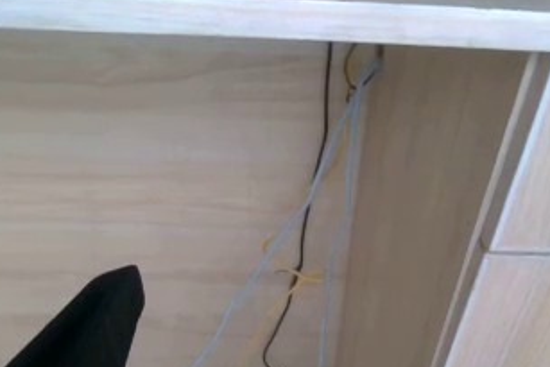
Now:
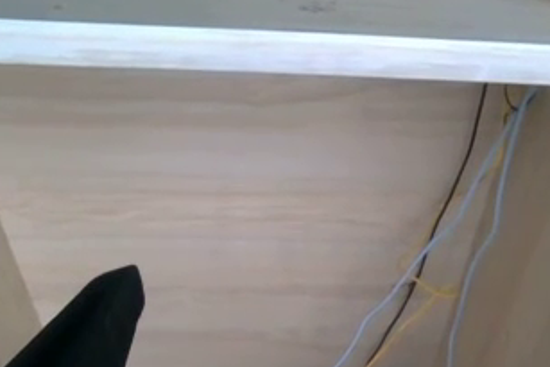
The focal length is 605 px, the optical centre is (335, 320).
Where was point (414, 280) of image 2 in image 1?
[297, 265]
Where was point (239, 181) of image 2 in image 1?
[100, 164]
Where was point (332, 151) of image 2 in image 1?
[188, 133]
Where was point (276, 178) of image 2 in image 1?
[137, 160]
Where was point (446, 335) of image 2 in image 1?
[338, 322]
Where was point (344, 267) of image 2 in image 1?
[224, 252]
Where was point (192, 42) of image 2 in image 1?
out of view
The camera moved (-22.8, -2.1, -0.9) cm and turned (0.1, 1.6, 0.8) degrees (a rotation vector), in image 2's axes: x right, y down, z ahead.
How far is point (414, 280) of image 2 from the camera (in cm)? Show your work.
Same point in image 1: (297, 265)
Lens distortion: small
With the camera's turn undone = (297, 265) rotated by (-0.1, -1.6, -0.8) degrees = (279, 267)
Parallax in x = 279 - 414 = -135 px
Pixels from centre = 279 - 335 = -56 px
Depth = (focal length · move right - pixels from centre · move ahead) / parallax = (605 · (-22.8) - (-56) · (-0.9)) / (-135) = (-13794 - 50.4) / (-135) = -13844.4 / (-135) = 102.6 cm
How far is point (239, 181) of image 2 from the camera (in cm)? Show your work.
Same point in image 1: (100, 164)
Lens distortion: small
With the camera's turn undone = (100, 164) rotated by (-0.1, -1.6, -0.8) degrees = (78, 167)
Parallax in x = 78 - 239 = -161 px
Pixels from centre = 78 - 335 = -257 px
Depth = (focal length · move right - pixels from centre · move ahead) / parallax = (605 · (-22.8) - (-257) · (-0.9)) / (-161) = (-13794 - 231.3) / (-161) = -14025.3 / (-161) = 87.1 cm
